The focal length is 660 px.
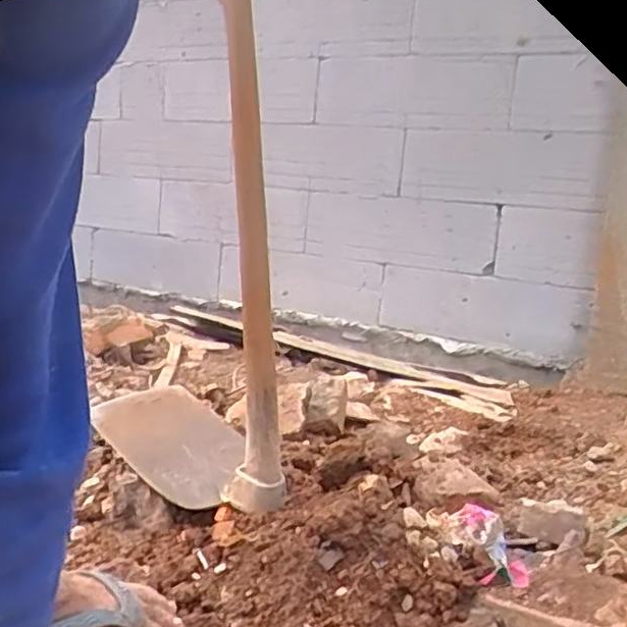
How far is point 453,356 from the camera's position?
212.2 centimetres

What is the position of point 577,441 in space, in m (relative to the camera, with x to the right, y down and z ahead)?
(0.486, 0.236, 1.206)

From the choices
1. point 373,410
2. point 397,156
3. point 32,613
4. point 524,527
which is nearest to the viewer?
point 32,613

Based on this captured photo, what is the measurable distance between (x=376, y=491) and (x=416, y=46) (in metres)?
1.803

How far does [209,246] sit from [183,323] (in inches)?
29.37

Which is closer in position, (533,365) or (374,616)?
(374,616)

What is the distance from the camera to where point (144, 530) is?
0.772 metres

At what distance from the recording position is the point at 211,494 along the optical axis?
2.616 feet

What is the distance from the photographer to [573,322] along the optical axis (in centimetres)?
201.6

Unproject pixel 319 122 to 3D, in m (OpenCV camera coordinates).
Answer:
(0.023, -0.694, 2.384)

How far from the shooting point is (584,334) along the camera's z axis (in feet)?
6.620

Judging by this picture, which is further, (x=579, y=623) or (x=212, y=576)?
(x=212, y=576)

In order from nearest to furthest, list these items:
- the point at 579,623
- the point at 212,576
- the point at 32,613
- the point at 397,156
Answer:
the point at 32,613 < the point at 579,623 < the point at 212,576 < the point at 397,156

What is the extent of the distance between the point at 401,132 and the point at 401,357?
0.771 m

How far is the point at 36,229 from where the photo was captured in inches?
9.53

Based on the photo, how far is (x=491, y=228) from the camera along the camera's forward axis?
211.4 centimetres

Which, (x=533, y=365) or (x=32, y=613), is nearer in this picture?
(x=32, y=613)

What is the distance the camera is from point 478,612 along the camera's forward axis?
656 millimetres

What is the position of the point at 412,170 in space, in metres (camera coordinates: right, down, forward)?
(0.339, -0.488, 2.239)

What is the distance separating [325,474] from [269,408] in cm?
13.2

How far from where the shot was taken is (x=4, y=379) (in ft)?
0.828

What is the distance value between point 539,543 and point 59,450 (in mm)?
768

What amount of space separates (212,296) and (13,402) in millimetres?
2312
